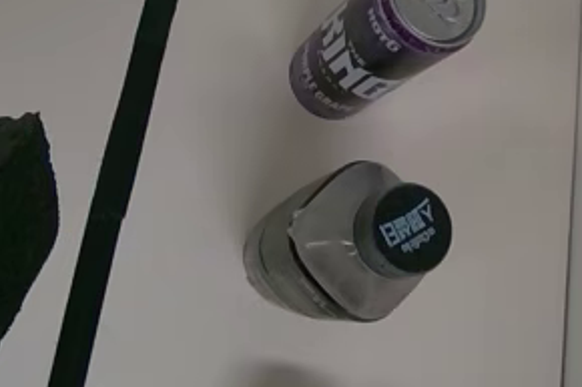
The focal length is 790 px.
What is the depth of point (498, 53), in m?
0.579
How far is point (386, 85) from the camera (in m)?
0.435
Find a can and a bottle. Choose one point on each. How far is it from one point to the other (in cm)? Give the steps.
Can: pixel (414, 13), depth ≈ 38.1 cm
Bottle: pixel (344, 249), depth ≈ 35.0 cm
Offset in the image plane ≈ 11.2 cm
Depth offset = 38.1 - 35.0 = 3.1 cm
Distance = sqrt(offset in the image plane^2 + depth offset^2) = sqrt(11.2^2 + 3.1^2) = 11.6 cm
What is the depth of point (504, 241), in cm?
54.0
